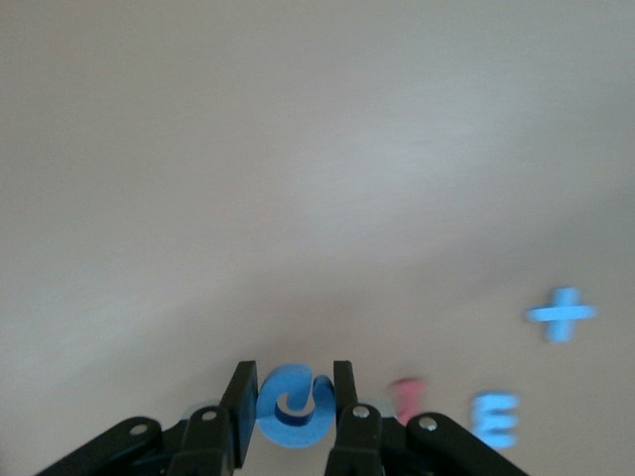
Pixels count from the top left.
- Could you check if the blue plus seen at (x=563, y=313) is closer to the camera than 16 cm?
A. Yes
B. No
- B
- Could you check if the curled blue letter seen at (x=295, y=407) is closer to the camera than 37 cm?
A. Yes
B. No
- A
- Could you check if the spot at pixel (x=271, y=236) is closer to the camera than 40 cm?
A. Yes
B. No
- A
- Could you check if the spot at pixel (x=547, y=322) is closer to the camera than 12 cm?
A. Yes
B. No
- B
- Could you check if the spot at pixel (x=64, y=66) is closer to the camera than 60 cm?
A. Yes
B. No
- A
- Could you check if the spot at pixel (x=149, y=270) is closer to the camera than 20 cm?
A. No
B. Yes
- A
